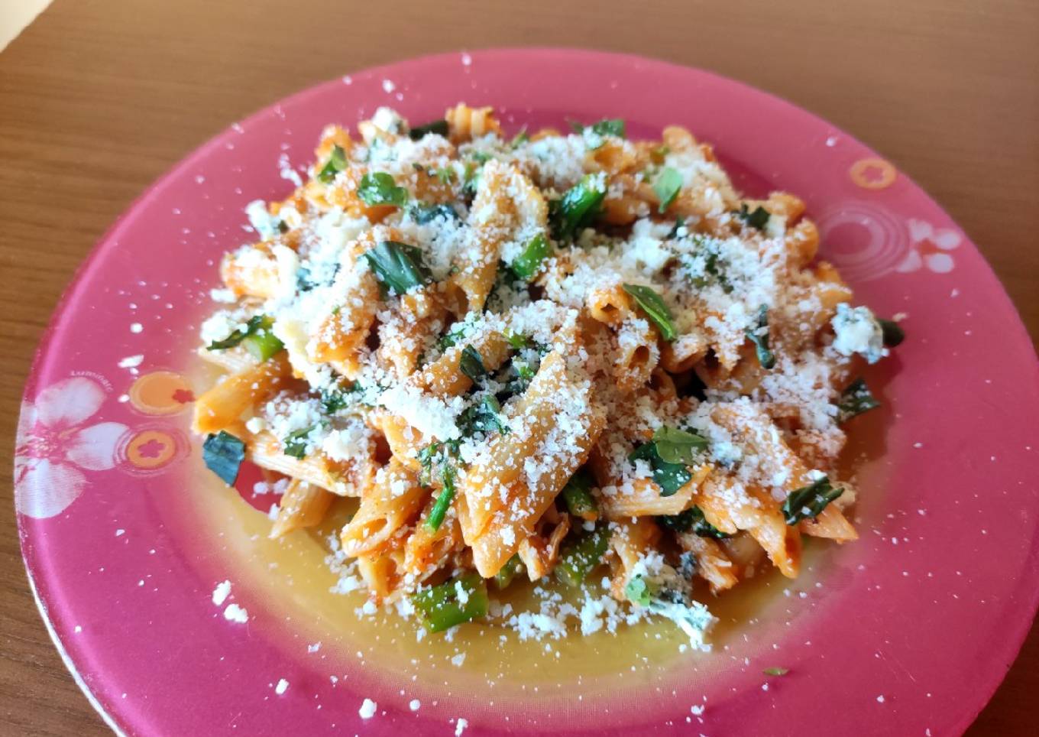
What depth would a depth sensor at the camera report for the pasta dish? (Unit: millimeters) Digits only. 231
how wide would u say the pasta dish is
(Unit: millimeters) Digits only. 165
